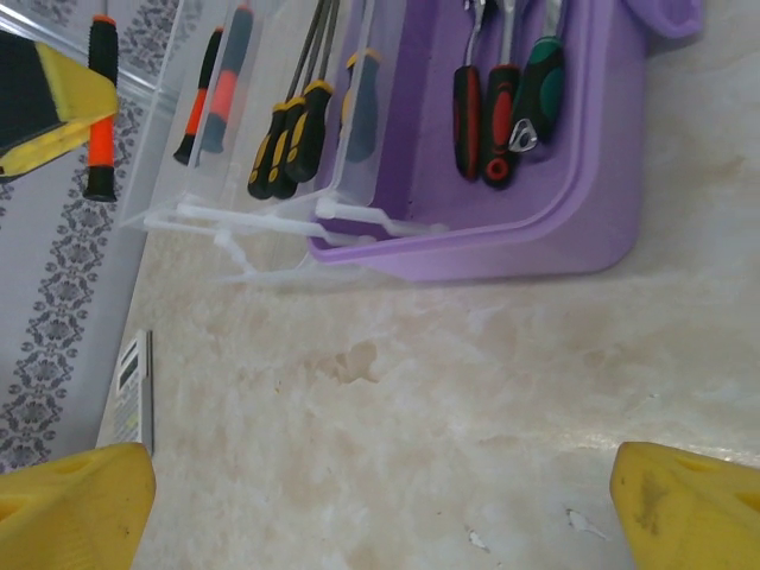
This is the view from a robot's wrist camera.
Prompt: How much approach distance remains between the fingertips and the screwdriver seen at (542,89) (inches)? No need to be exact.
Response: 7 inches

Prompt: How much up or down, in tool terms, separates the jaws' aim from the purple case seen at (565,219) (inches)? No need to be exact.
Response: 1 inch up

Prompt: The purple case seen at (565,219) — depth (inches)? No need to be exact.
Response: 6 inches

Prompt: how much to move the arm left or right and up or down so it lines up with the screwdriver seen at (542,89)
(in inches) No need to be exact.
Response: 3 inches right, then 2 inches up

